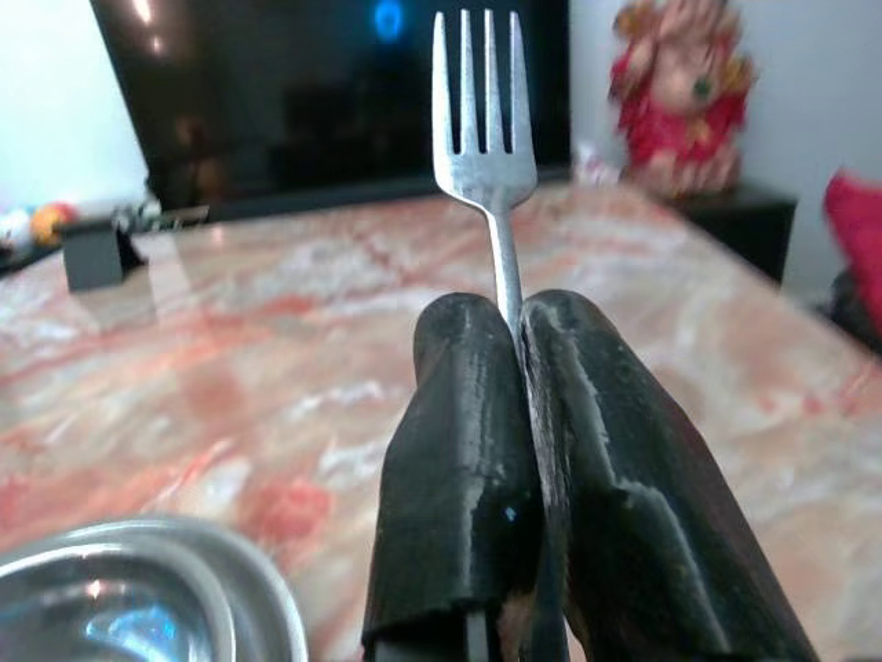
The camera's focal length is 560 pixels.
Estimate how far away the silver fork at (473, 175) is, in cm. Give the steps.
Actual size ≈ 2.2 cm
Endpoints: (435, 180), (535, 169)
Size in pixels = √((535 - 435)² + (180 - 169)²) = 101 px
Depth = focal length × actual size / size in pixels = 560 × 2.2 / 101 = 12.2 cm
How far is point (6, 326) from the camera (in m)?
0.59
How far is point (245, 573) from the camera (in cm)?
20.7
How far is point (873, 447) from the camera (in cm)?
27.0
